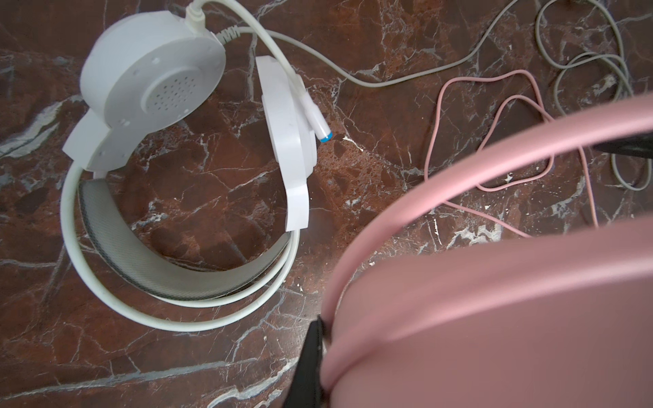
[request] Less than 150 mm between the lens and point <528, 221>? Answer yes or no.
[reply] No.
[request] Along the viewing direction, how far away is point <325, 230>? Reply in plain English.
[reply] 256 mm.
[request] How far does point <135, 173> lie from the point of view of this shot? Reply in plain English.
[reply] It's about 217 mm away.
